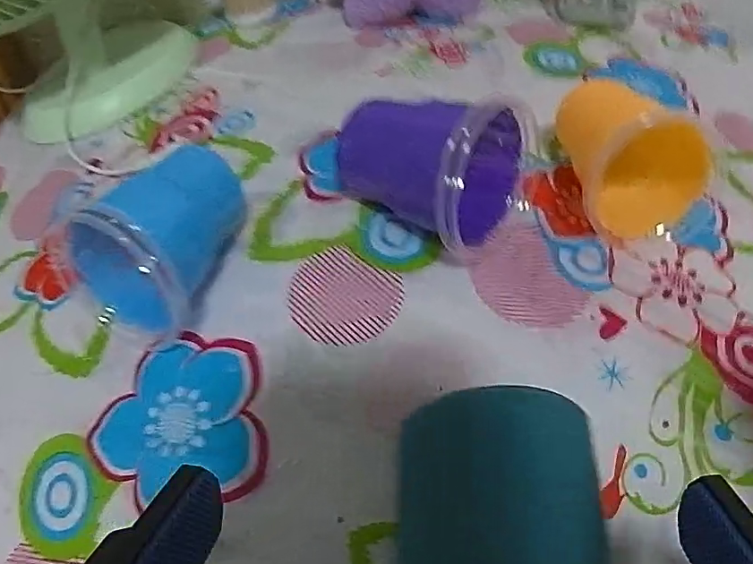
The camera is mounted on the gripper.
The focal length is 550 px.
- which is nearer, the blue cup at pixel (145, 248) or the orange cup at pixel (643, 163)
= blue cup
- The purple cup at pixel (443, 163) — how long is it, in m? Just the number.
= 0.092
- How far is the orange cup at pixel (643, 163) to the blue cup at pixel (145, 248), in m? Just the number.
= 0.247
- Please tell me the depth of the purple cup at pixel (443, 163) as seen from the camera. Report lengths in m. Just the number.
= 0.214
